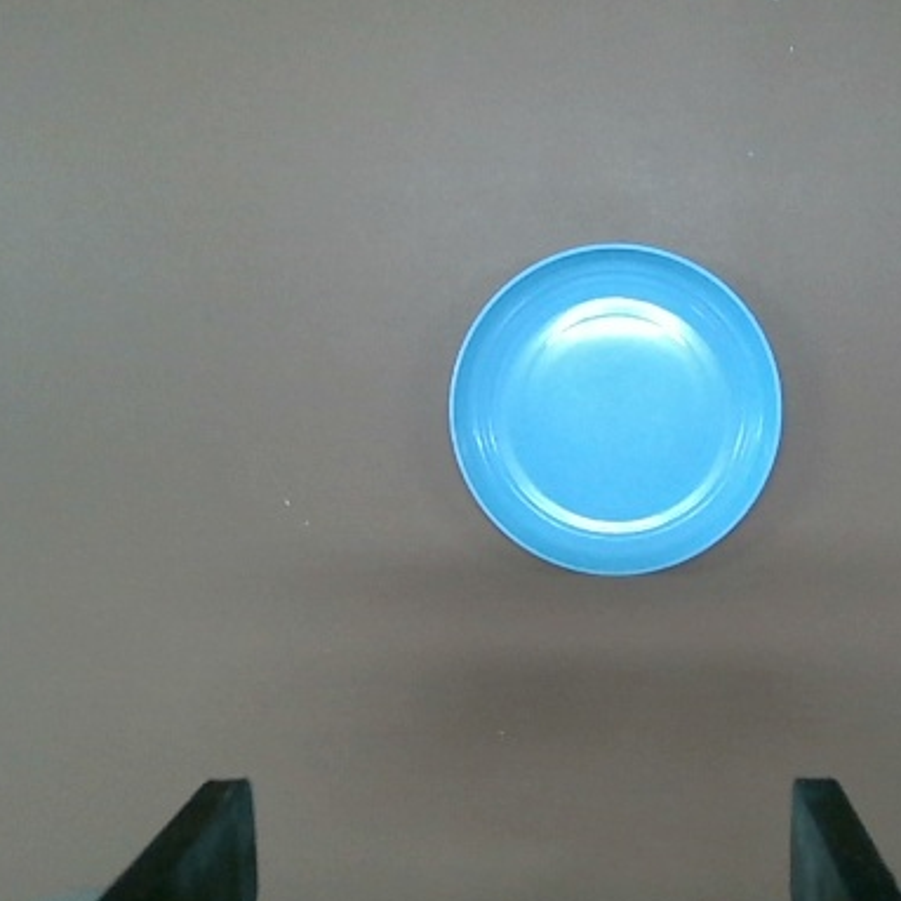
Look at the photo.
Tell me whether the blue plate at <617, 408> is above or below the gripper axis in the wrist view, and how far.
2.2 in up
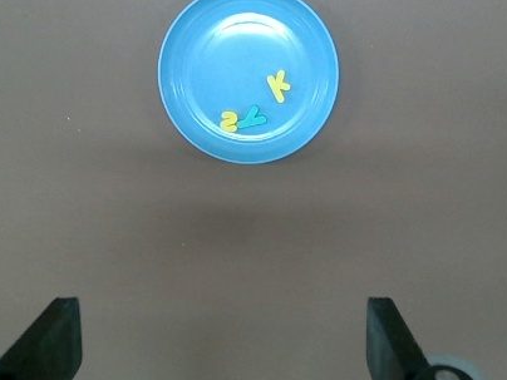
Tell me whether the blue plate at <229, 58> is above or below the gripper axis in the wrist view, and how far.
4.0 in up
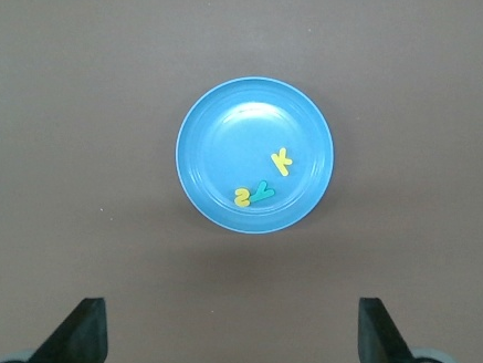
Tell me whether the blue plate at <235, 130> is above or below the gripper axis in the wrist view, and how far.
1.9 in up
